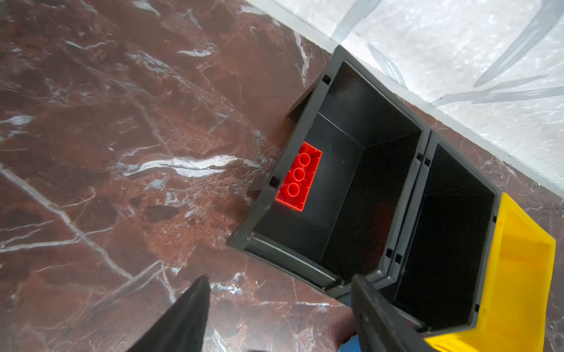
To slide the yellow plastic bin located at x=510, y=326 toward the centre of the photo, which side of it should you push on, right or left?
[A] left [B] right
B
After a horizontal flip of this frame, like a selfie preview, where would the yellow plastic bin located at x=510, y=326 appear: left or right?
[A] left [B] right
A
